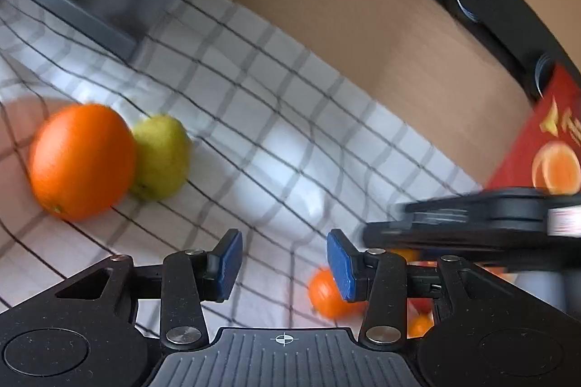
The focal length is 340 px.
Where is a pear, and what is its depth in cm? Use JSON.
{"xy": [162, 156], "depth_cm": 23.7}
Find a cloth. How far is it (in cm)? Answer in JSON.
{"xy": [236, 82], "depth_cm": 32.0}
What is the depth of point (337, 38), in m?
0.354
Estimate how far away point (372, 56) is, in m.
0.358
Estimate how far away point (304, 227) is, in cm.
31.9
